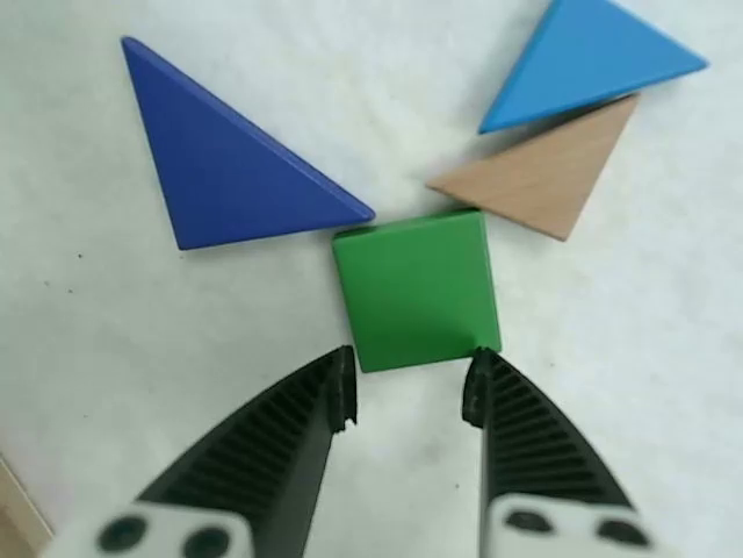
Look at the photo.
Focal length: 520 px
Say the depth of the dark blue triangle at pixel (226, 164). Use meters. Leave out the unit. 0.117
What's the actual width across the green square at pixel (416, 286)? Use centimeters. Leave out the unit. 3.5
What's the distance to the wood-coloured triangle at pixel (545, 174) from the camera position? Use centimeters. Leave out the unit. 11.3
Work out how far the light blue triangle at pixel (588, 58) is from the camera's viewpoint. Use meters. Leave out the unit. 0.104
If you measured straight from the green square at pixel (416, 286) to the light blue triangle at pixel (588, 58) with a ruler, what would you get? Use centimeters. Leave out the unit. 5.9
